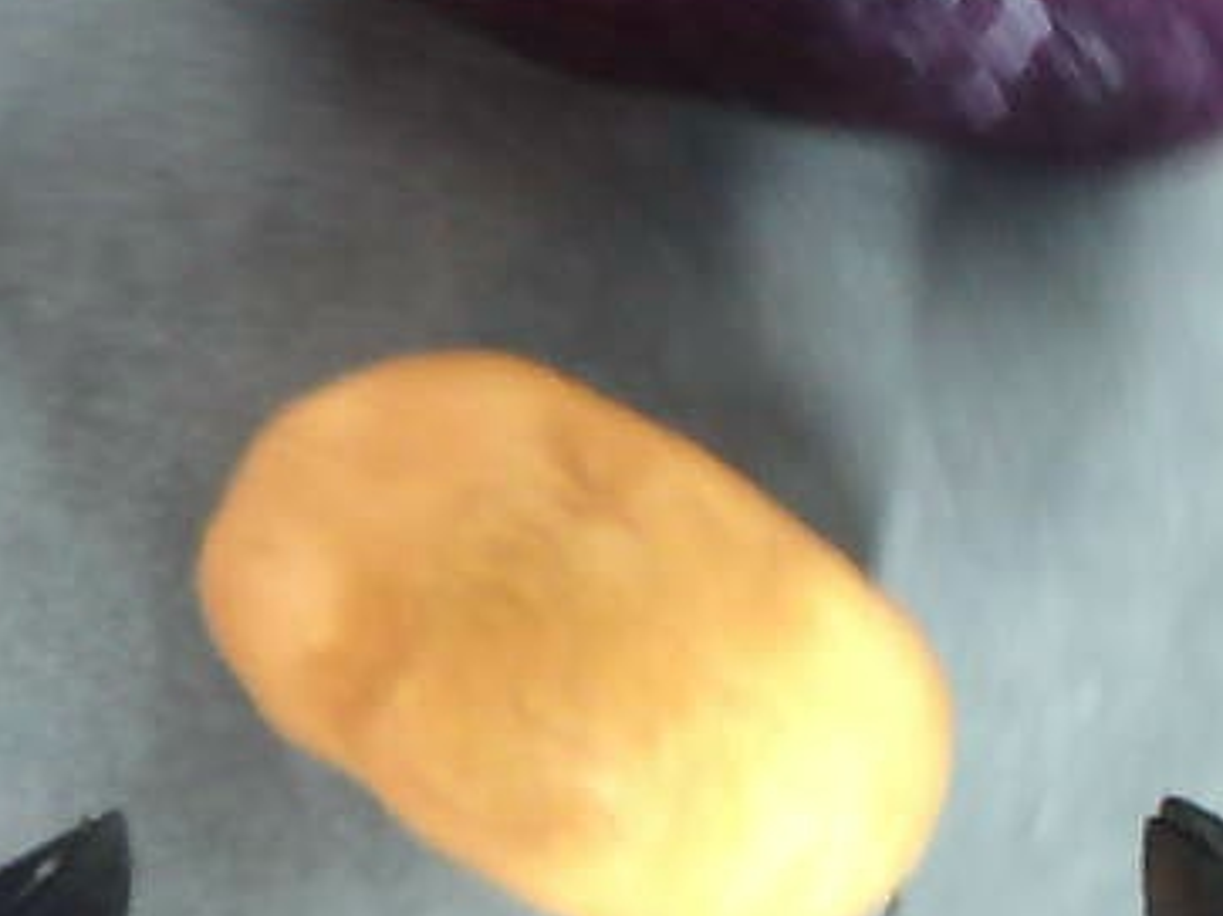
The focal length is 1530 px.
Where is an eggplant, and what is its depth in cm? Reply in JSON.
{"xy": [1038, 1], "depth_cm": 19.7}
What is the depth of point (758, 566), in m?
0.17
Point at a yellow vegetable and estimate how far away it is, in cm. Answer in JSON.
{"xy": [626, 694], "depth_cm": 16.7}
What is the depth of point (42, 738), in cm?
20.4
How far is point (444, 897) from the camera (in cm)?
22.0
